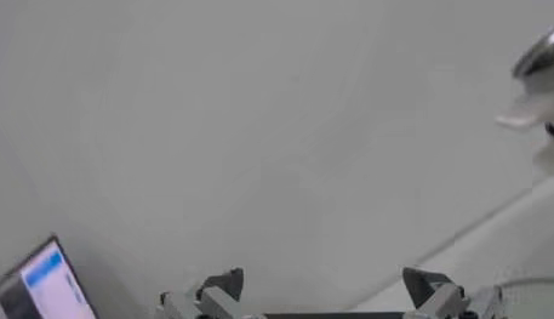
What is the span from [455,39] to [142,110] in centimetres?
57.4

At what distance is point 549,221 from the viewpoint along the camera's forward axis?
1.744 feet

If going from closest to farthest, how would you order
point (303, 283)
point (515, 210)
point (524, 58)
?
1. point (524, 58)
2. point (515, 210)
3. point (303, 283)

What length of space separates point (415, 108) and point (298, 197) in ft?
0.850

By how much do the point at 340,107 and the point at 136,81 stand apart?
0.383m

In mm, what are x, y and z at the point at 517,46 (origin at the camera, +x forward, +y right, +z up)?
(633, 393, 184)

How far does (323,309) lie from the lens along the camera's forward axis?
752 mm

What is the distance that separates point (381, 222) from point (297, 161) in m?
0.188

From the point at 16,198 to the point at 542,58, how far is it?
97.2cm

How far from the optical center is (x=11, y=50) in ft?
2.659

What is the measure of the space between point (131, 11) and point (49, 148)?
0.324 m

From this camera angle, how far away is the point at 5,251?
89.2 centimetres

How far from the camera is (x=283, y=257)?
75.7 cm

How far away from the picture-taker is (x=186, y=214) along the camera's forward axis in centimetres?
78.8

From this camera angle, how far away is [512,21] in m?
0.630

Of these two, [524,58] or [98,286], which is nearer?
[524,58]

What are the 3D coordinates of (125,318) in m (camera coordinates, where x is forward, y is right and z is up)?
(0.846, -0.321, -0.337)

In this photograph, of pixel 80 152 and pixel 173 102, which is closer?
pixel 173 102

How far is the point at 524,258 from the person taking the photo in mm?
500

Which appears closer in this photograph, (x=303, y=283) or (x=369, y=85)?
(x=369, y=85)

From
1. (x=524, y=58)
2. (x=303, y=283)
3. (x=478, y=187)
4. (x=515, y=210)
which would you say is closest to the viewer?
(x=524, y=58)

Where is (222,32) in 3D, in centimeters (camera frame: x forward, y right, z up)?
(72.4, -9.5, 22.3)

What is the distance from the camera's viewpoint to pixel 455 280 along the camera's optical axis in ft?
1.864
